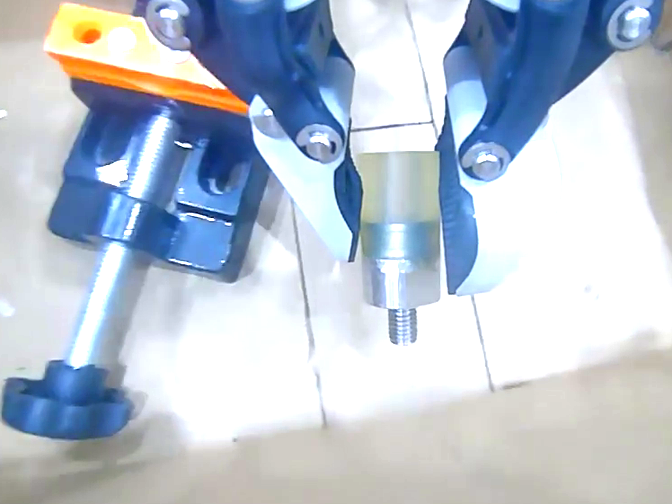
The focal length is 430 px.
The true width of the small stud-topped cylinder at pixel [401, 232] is 0.023 m.
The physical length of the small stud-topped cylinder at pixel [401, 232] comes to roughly 0.056 m.
